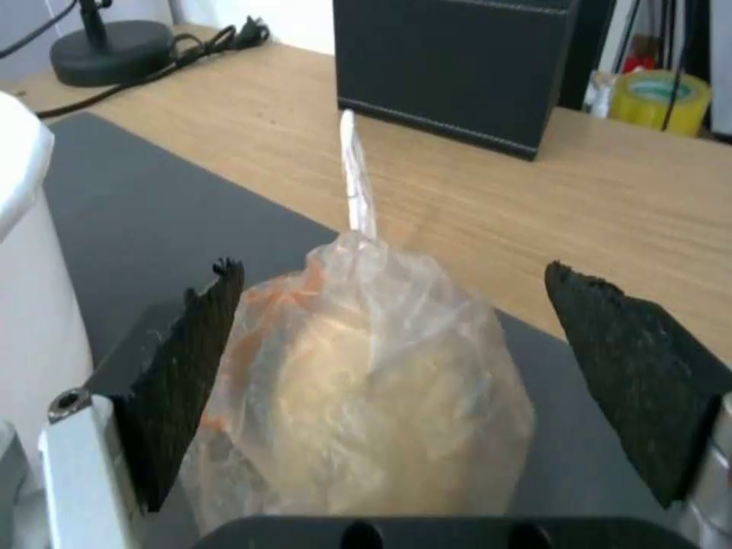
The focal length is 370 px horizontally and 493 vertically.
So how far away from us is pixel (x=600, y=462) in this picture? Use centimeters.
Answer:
Roughly 15.8cm.
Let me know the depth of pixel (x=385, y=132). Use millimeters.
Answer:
Its depth is about 352mm.
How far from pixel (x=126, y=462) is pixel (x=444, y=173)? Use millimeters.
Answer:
Around 273mm, point to point.
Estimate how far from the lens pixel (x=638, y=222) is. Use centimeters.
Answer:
Somewhere near 26.0cm.
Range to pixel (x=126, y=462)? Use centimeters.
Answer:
7.4cm from the camera.
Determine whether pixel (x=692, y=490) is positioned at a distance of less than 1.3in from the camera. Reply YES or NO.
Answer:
NO
